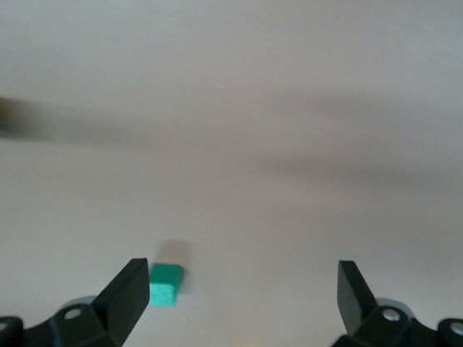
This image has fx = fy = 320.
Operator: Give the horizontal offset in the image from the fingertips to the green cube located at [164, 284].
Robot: It's 15.5 cm left.
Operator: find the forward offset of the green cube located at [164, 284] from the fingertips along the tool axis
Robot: That'd be 34.1 cm.
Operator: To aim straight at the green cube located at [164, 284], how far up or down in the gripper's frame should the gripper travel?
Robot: Should be 19.9 cm down.
